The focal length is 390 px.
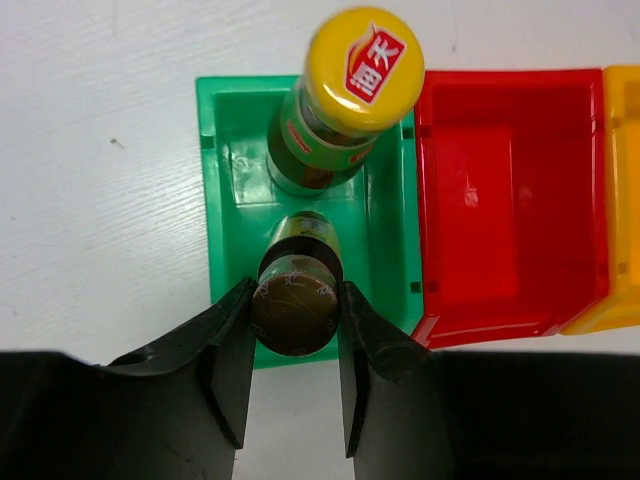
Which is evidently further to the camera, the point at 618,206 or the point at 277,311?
the point at 618,206

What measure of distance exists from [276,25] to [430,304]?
0.226 m

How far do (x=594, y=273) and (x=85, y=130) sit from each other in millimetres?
353

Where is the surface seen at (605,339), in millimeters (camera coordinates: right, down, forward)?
(249, 81, 330)

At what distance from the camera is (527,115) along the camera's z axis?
274 mm

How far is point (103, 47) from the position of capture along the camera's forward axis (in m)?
0.274

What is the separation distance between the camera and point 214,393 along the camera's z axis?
0.272 feet

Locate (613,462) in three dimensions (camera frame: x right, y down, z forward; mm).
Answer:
(22, 16, 28)

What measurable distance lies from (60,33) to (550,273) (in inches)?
15.15

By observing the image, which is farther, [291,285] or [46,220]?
[46,220]

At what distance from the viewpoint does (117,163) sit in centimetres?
27.9

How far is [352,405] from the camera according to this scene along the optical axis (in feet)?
0.295

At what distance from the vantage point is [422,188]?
0.223m

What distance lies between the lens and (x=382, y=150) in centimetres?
25.0

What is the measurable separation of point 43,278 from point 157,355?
25.9 cm

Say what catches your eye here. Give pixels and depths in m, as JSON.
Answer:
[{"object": "standing bottle", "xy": [344, 99], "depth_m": 0.103}, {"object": "green bin", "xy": [225, 199], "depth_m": 0.221}]

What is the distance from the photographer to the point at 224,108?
212 mm
